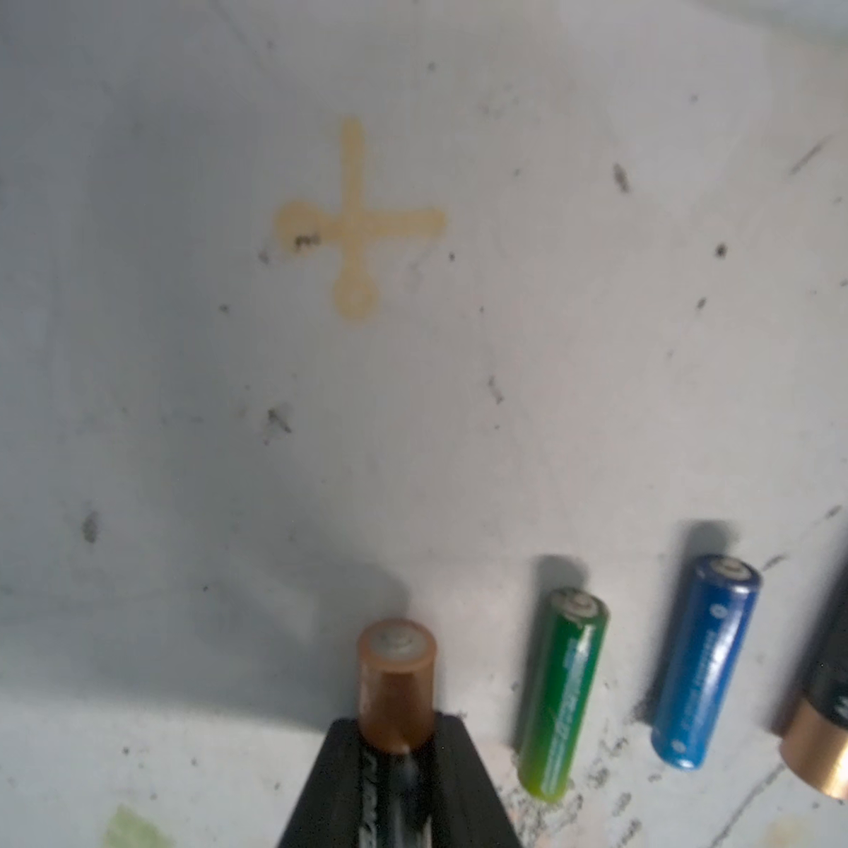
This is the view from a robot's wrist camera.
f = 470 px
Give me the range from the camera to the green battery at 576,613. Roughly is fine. 3 in
